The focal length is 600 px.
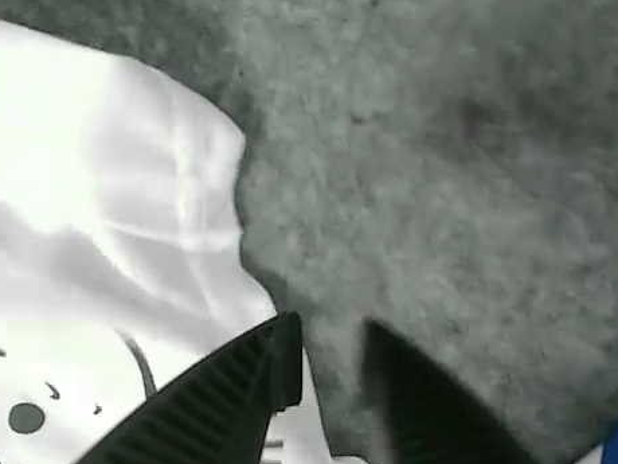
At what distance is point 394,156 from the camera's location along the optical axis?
0.556ft

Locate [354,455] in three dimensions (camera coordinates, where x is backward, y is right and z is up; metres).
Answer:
(-0.213, 0.016, -0.079)

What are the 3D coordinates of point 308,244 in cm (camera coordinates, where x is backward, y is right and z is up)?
(-18.2, 0.0, -0.4)

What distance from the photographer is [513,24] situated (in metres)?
0.154

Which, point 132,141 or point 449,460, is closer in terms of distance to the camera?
point 449,460

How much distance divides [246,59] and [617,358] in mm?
147

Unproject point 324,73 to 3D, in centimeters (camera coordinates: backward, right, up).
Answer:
(-16.2, 0.4, 4.2)

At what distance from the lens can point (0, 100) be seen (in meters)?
0.167

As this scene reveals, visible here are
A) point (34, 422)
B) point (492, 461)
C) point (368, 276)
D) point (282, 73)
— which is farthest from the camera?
point (34, 422)

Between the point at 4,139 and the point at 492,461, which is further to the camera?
the point at 4,139

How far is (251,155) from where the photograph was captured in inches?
6.77

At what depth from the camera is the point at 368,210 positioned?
176 mm

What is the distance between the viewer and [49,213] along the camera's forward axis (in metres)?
0.183

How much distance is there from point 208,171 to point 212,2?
0.146 feet

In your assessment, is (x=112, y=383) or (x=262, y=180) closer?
(x=262, y=180)

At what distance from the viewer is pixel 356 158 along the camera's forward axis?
0.559ft

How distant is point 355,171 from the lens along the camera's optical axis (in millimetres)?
172

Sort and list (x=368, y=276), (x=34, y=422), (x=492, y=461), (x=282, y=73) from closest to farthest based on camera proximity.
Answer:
1. (x=492, y=461)
2. (x=282, y=73)
3. (x=368, y=276)
4. (x=34, y=422)

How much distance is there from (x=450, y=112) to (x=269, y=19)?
5.4 centimetres

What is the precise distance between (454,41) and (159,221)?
0.319 ft

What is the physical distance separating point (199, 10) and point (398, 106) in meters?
0.057

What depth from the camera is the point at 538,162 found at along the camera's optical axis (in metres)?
0.167

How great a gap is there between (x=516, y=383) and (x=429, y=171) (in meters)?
0.080
